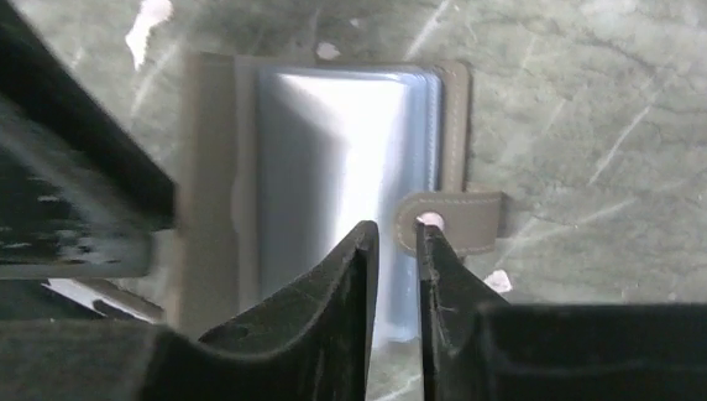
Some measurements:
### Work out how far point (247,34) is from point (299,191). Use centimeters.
Approximately 6.9 centimeters

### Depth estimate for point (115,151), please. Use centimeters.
Approximately 13.7 centimeters

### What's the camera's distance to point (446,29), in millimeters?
Approximately 182 millimeters

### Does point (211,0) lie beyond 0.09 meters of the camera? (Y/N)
Y

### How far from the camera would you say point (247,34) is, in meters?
Approximately 0.213 meters

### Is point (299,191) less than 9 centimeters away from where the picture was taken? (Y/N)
N

